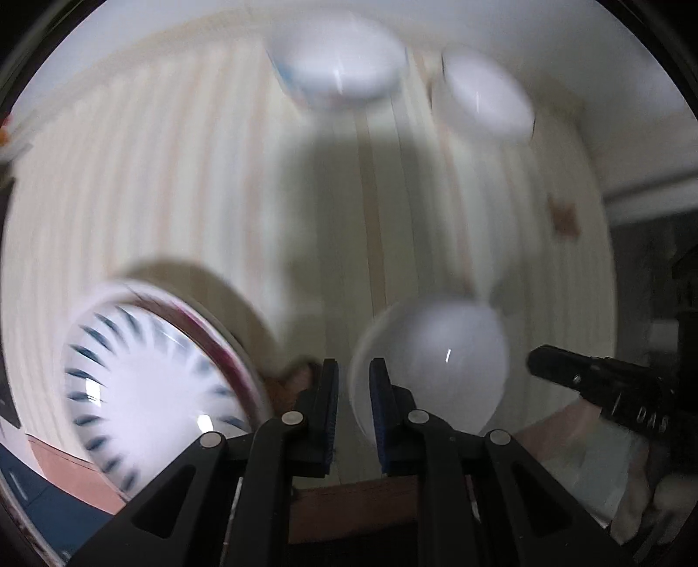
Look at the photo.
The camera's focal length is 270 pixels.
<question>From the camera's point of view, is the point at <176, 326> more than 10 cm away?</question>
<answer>yes</answer>
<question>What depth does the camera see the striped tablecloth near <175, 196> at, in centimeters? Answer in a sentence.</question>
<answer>The z-distance from the camera to the striped tablecloth near <175, 196> is 19.1 cm.</answer>
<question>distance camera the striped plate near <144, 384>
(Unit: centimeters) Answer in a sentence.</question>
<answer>The distance from the camera to the striped plate near <144, 384> is 17.9 cm.</answer>
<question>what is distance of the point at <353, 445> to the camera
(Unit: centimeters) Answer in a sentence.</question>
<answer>The z-distance from the camera to the point at <353, 445> is 21.6 cm.</answer>
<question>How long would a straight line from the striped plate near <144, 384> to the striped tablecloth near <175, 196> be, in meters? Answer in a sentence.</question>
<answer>The vector from the striped plate near <144, 384> to the striped tablecloth near <175, 196> has a length of 0.172 m.</answer>
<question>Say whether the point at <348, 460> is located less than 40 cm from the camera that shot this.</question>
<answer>yes</answer>
